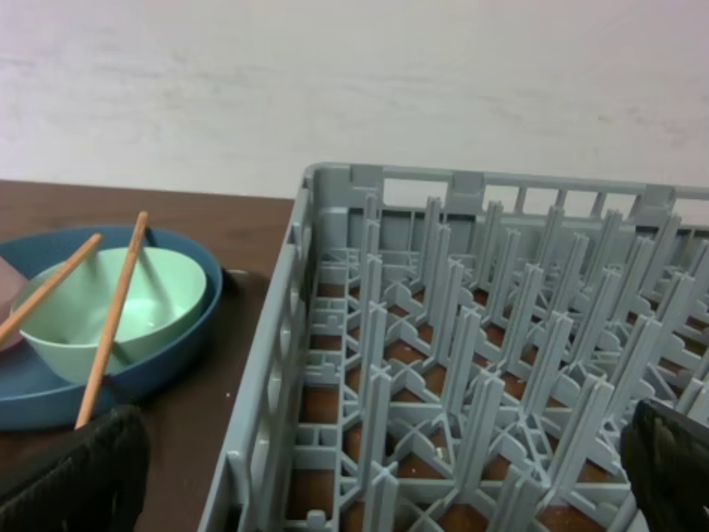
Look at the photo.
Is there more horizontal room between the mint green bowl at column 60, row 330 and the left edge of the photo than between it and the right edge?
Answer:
no
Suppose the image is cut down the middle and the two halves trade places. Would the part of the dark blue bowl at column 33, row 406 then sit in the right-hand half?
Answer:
yes
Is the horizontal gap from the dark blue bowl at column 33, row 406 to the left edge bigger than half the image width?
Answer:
no
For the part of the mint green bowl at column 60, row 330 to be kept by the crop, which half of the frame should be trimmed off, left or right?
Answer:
right
